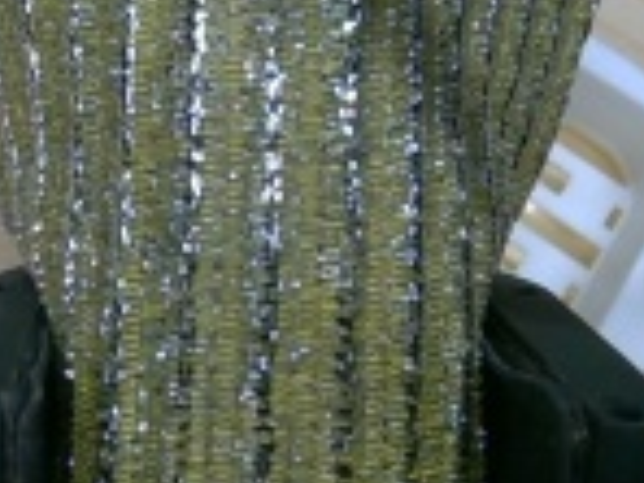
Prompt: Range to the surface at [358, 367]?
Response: About 3.1 in

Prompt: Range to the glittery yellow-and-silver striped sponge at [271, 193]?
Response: About 3.0 in

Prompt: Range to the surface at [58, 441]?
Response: About 3.1 in

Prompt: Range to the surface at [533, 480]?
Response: About 3.1 in

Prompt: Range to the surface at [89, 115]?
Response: About 3.0 in

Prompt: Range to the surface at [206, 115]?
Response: About 2.9 in

